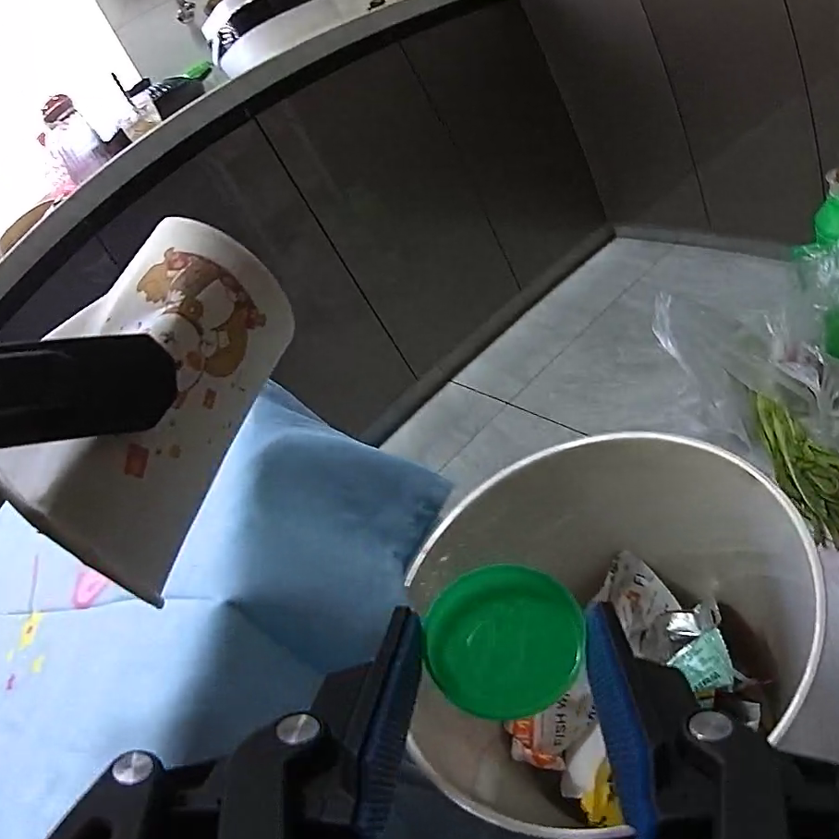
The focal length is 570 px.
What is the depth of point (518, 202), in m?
1.21
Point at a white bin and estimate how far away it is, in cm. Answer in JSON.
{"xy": [675, 502], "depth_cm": 30.0}
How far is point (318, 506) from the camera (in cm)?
25.3
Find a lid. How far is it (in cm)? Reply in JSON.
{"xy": [505, 631], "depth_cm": 12.3}
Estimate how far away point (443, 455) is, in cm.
110.7
